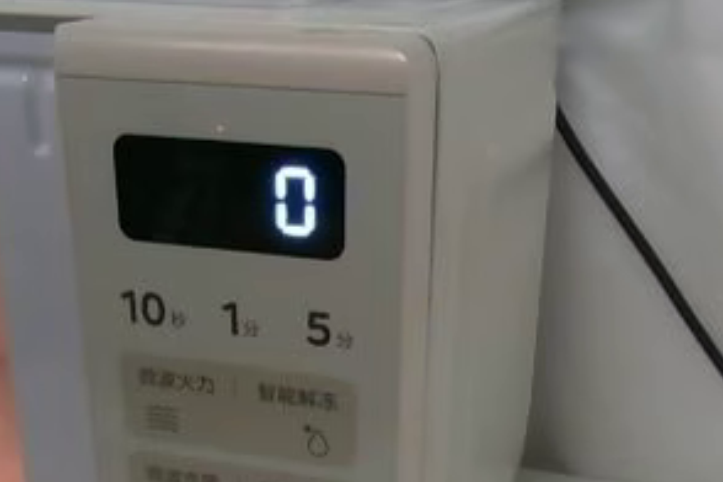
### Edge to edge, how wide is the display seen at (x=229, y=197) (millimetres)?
23 mm wide.

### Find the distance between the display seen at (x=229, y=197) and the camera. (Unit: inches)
8.1 in.

